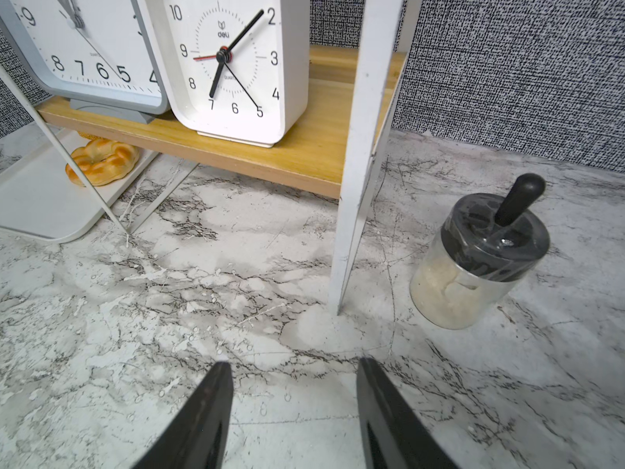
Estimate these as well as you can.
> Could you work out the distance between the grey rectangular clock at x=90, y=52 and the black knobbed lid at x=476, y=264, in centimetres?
31.9
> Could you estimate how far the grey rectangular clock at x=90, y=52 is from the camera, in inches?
7.1
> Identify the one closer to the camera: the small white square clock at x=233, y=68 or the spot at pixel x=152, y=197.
small white square clock at x=233, y=68
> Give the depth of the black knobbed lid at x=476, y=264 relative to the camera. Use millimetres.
199
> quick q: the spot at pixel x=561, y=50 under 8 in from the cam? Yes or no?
no
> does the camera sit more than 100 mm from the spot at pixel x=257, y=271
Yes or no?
yes
